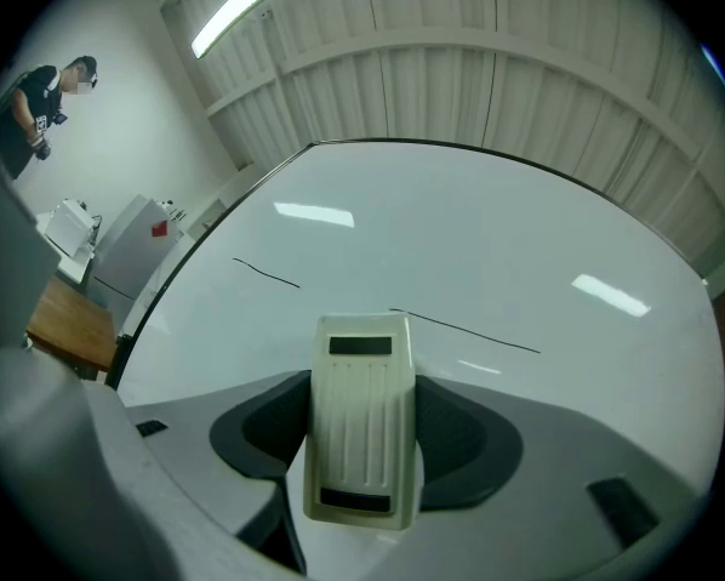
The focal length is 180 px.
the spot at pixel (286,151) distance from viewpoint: 133.9 cm
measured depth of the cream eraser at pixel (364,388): 8.3 cm
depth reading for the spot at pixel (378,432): 7.4 cm
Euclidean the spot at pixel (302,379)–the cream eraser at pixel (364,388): 3.1 cm
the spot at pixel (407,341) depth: 8.7 cm
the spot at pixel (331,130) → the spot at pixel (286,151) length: 55.1 cm
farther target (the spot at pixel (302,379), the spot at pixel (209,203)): the spot at pixel (209,203)
